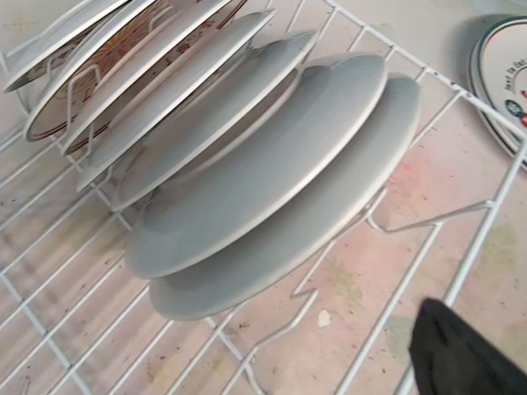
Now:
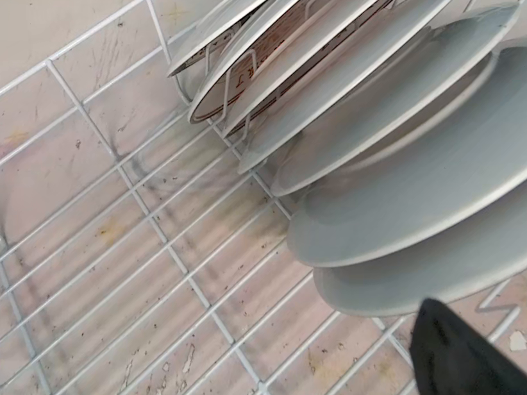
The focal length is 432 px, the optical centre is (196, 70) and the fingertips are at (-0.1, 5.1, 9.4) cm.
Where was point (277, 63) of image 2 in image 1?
[117, 77]
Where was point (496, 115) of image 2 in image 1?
[299, 123]
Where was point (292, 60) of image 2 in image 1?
[130, 74]
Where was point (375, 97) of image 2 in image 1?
[205, 109]
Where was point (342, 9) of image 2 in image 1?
[178, 26]
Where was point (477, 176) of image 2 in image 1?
[283, 175]
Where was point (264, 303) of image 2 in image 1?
[105, 320]
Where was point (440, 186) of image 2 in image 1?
[255, 187]
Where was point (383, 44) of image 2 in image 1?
[211, 59]
